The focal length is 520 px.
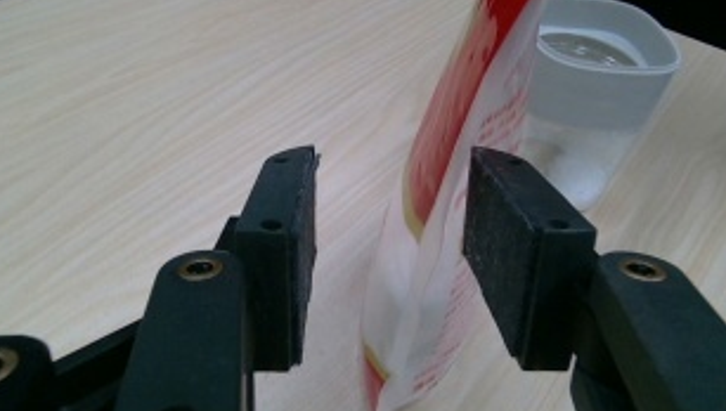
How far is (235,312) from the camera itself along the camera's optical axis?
65 millimetres

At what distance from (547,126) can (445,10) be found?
266 millimetres

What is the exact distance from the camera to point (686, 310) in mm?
65

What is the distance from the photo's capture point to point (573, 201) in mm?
303

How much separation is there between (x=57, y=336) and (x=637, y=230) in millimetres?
316

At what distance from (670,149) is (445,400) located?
260 millimetres

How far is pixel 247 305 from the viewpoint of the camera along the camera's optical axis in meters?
0.072

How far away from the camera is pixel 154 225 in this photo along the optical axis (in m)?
0.281

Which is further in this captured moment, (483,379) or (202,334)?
(483,379)

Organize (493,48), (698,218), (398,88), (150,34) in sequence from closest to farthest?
1. (493,48)
2. (698,218)
3. (398,88)
4. (150,34)

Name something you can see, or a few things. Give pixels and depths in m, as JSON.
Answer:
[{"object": "pouch", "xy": [450, 180], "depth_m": 0.122}]

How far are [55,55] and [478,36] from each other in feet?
1.261

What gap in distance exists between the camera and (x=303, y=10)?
1.516 feet

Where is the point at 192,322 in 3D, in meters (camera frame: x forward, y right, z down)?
(0.063, -0.021, 0.014)

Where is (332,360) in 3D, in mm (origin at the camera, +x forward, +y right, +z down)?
(238, -14, 71)

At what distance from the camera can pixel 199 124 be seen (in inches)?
13.45

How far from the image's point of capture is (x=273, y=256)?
7.9cm

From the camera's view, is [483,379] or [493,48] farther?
[483,379]
